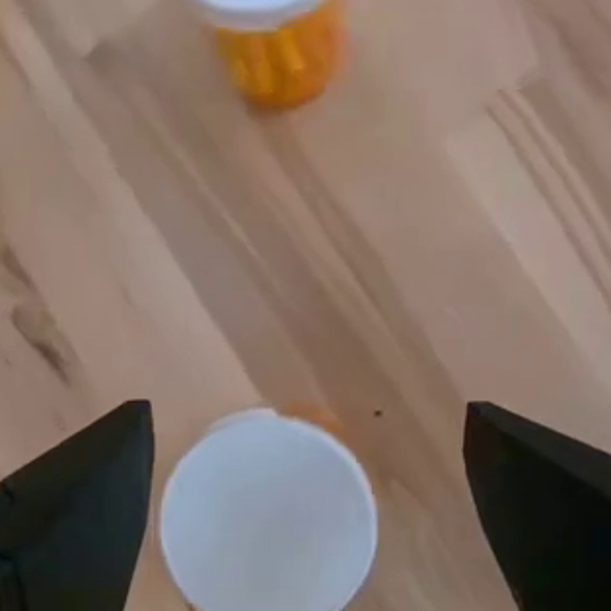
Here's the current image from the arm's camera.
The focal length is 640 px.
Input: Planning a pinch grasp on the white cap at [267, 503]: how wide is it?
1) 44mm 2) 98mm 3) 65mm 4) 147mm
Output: 1) 44mm
